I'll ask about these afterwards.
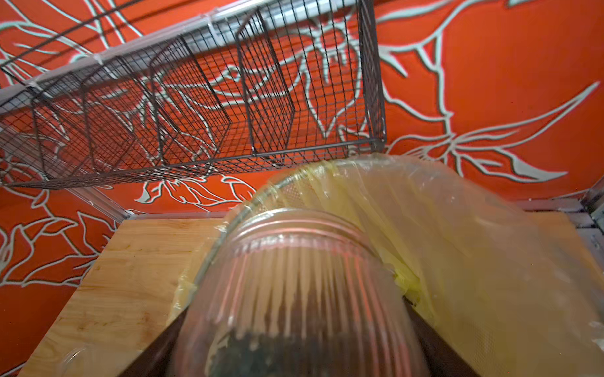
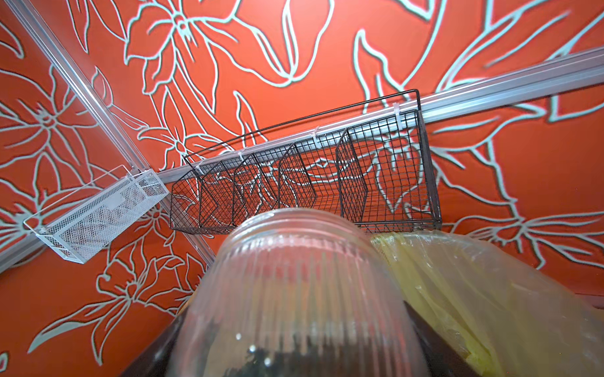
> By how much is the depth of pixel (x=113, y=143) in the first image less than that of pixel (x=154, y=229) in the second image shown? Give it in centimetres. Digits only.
27.9
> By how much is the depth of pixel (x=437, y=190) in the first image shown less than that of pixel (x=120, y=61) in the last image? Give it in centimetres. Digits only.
37.2
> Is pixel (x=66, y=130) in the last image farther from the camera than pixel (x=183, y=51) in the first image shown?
Yep.
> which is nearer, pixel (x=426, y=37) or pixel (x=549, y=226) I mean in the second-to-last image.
pixel (x=426, y=37)
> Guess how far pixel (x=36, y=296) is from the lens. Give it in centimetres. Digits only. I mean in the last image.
53.1
